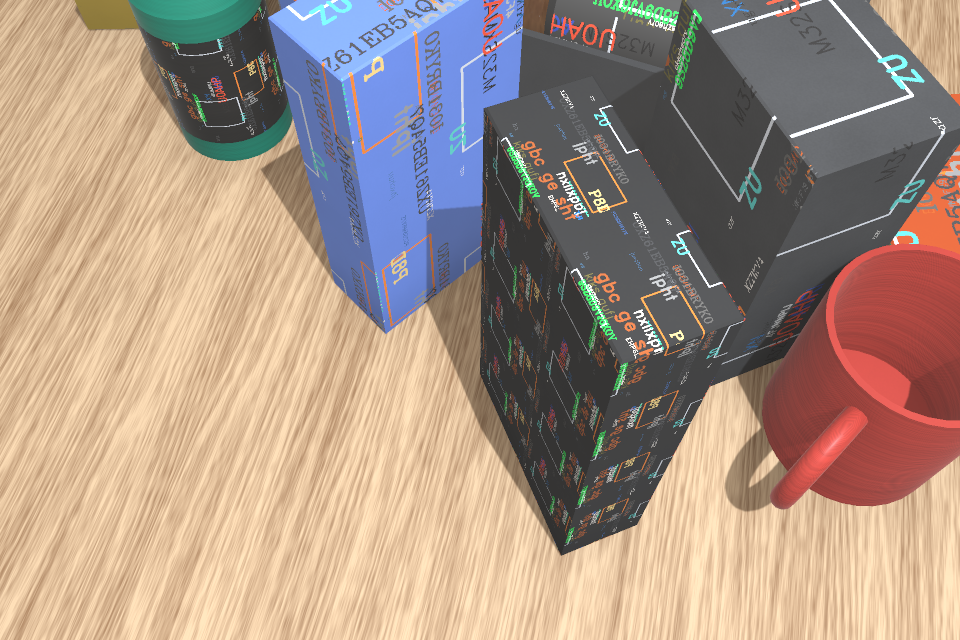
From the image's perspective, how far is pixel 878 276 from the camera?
0.387m

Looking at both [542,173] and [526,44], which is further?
[526,44]

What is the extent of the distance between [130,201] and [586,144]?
12.27 inches

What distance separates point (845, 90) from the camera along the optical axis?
0.317 metres

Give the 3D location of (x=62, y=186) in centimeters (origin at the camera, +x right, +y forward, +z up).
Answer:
(-22.7, 49.6, 7.3)

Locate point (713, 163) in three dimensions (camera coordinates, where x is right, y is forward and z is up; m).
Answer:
(0.092, 0.360, 0.062)

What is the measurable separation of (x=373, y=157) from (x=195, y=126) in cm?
18.6

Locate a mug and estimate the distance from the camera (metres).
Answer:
[894, 356], 0.435 metres

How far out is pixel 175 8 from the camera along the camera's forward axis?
0.416 metres

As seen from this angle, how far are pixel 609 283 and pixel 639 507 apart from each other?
161 millimetres

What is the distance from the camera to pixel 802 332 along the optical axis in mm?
390

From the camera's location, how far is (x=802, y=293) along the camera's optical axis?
1.255ft

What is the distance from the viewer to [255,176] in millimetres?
501

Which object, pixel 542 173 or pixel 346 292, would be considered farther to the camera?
pixel 346 292

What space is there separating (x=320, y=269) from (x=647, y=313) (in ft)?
0.860

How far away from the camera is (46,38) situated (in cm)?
55.1

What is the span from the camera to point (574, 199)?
26.1cm

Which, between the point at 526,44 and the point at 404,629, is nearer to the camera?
the point at 404,629
